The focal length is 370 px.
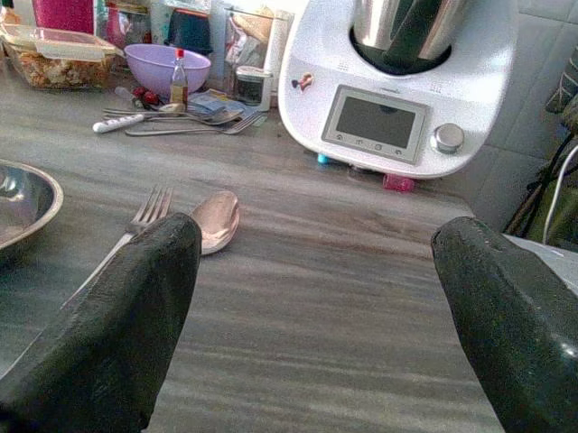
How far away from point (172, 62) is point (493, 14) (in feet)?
1.638

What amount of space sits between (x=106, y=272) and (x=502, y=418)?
3.16 inches

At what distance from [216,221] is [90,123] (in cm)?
28.1

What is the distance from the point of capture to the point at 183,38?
0.685m

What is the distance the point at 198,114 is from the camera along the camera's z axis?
548 mm

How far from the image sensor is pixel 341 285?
10.47 inches

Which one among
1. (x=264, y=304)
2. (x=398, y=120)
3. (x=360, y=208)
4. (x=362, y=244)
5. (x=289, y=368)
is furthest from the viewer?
(x=398, y=120)

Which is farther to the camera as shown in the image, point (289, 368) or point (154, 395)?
point (289, 368)

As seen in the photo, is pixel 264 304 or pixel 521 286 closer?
pixel 521 286

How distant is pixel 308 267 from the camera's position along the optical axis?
277 mm

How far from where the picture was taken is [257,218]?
0.324m

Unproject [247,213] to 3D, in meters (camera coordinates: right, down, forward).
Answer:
(-0.038, 0.002, 0.330)

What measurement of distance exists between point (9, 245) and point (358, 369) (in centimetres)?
19.9

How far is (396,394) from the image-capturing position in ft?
0.633

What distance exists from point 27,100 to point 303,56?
36.9cm

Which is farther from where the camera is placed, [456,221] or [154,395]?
[456,221]

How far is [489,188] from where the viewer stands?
2.529 feet

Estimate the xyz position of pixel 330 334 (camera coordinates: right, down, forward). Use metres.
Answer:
(0.025, 0.075, 0.222)

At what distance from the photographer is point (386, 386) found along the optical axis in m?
0.196

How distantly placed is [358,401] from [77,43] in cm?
57.5

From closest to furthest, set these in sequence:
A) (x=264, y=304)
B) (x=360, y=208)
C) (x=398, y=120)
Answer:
(x=264, y=304), (x=360, y=208), (x=398, y=120)

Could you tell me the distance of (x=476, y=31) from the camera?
49.5cm

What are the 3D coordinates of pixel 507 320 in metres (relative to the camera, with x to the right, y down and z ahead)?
(0.041, 0.020, 0.068)
